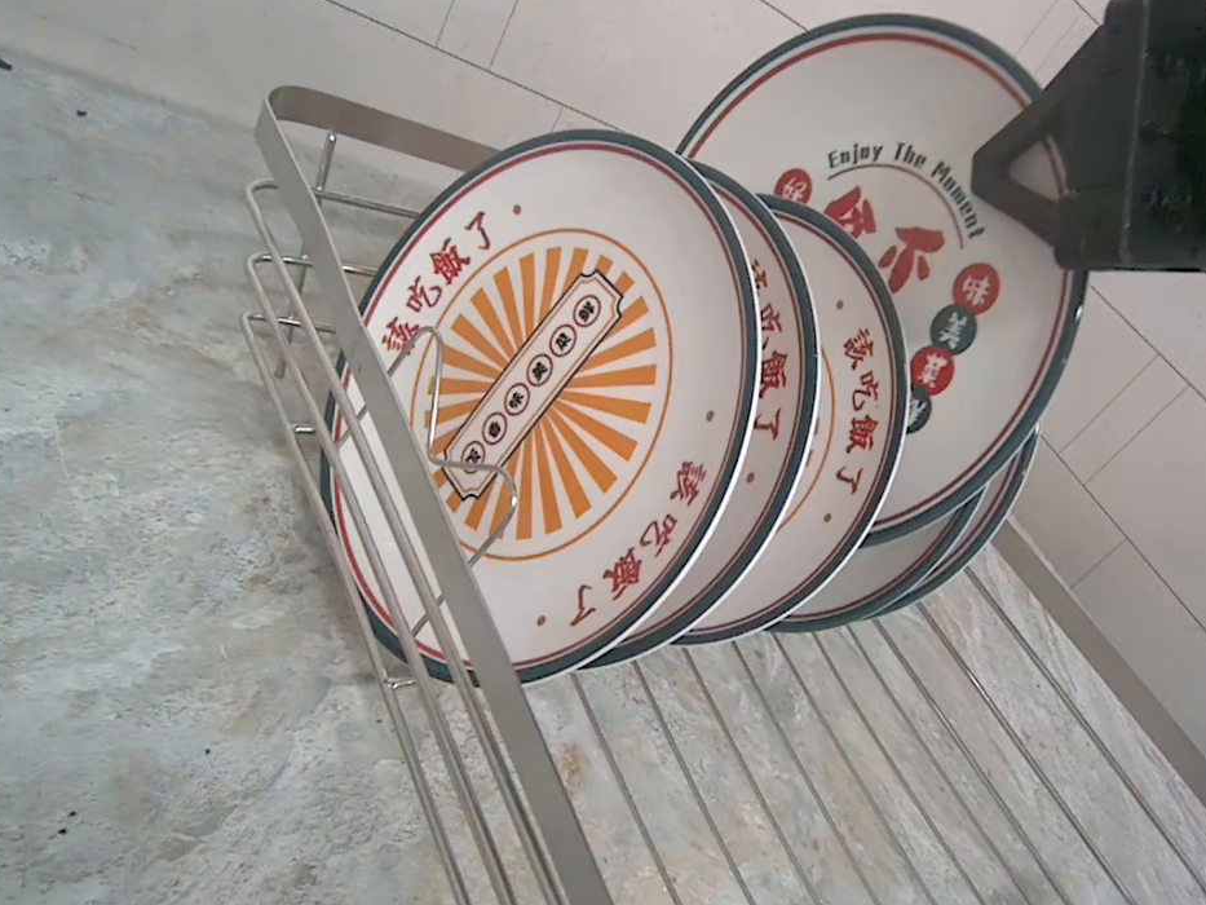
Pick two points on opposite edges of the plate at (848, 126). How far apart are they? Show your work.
True span ≈ 17.9 cm
Opposite edges: (813, 30), (1024, 442)
Span in the image = √((1024 - 813)² + (442 - 30)²) = 463 px
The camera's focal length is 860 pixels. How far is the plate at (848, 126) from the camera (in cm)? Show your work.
Distance from the camera = focal length × true span / span in the image = 860 × 17.9 / 463 = 33.2 cm
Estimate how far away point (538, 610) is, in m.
0.275
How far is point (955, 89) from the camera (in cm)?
33.5
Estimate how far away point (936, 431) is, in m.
0.351
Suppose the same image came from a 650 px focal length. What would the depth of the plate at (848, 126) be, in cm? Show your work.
Distance from the camera = focal length × true span / span in the image = 650 × 17.9 / 463 = 25.1 cm
